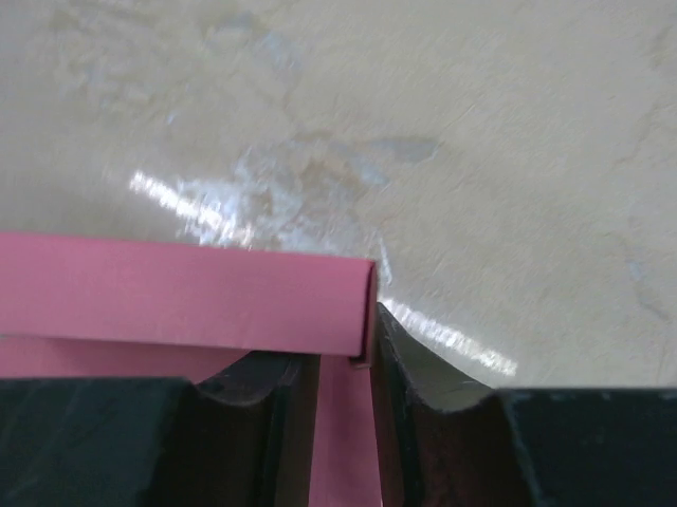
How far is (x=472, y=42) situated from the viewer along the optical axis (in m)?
0.200

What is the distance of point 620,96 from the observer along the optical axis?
201mm

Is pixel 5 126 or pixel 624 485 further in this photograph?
pixel 5 126

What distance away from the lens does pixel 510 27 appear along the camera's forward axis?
0.203m

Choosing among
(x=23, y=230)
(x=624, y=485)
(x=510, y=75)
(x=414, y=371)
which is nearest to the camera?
(x=624, y=485)

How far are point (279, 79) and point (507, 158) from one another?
11.1 centimetres

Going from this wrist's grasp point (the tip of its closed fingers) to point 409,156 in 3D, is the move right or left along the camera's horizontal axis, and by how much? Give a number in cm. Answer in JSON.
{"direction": "right", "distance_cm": 3.0}

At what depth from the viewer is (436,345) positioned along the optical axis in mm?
177

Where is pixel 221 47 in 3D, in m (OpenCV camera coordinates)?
(-0.058, -0.099, 0.191)

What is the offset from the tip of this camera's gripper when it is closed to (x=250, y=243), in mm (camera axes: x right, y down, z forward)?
(-40, -25, 29)

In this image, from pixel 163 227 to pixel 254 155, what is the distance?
5.0 cm

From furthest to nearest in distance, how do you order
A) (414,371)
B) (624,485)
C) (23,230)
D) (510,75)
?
(510,75) → (23,230) → (414,371) → (624,485)

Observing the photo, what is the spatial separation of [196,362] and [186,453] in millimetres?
139

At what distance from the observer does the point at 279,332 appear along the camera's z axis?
0.094m

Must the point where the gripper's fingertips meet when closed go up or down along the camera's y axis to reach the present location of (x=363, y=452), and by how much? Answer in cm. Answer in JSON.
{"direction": "down", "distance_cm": 6.1}

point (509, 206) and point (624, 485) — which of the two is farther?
point (509, 206)

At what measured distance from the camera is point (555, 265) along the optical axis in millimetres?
186

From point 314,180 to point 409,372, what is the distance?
0.120m

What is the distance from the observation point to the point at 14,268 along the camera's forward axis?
0.315 feet

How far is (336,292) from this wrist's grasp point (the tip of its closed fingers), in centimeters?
5.4

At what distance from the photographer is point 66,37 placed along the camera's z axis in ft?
0.613

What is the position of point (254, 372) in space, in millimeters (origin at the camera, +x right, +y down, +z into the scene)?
(-19, 23, 84)

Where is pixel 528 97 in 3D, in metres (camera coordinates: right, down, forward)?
(0.087, -0.078, 0.198)

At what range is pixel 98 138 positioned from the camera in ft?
0.593

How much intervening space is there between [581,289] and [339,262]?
0.138 m

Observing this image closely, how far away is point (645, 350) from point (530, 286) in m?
0.059

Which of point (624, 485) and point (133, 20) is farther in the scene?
point (133, 20)
